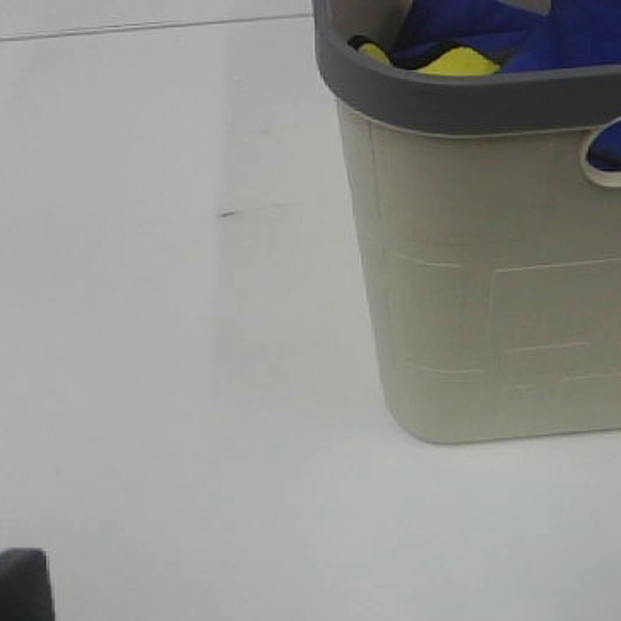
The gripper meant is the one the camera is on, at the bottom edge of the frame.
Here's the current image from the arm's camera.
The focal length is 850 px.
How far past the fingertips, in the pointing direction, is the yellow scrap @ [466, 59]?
17.2 in.
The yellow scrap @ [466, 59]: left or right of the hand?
Right.
